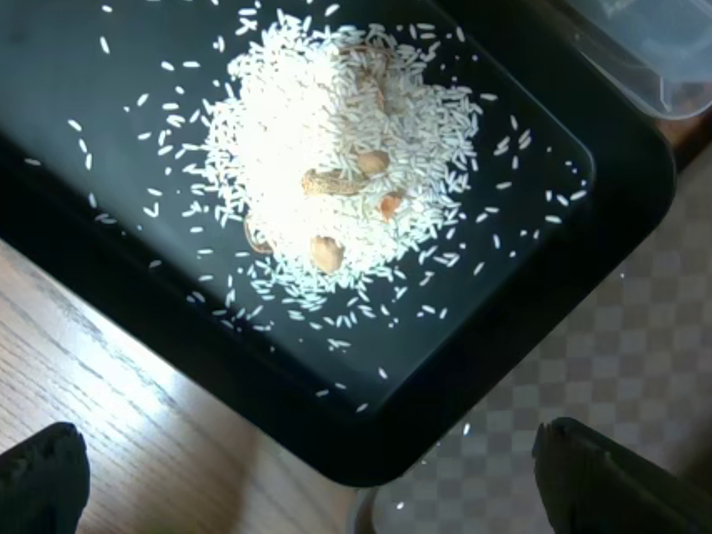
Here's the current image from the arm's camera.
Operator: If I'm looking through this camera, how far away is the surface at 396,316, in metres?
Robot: Roughly 0.256 metres from the viewpoint.
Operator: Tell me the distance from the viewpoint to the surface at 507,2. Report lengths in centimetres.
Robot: Roughly 20.1 centimetres.
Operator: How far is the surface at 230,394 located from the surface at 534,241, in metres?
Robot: Somewhere around 0.149 metres.
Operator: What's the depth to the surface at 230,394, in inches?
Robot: It's 8.8 inches away.
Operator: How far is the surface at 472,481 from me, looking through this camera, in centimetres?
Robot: It's 28.3 centimetres away.
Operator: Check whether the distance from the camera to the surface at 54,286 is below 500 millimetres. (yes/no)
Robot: Yes
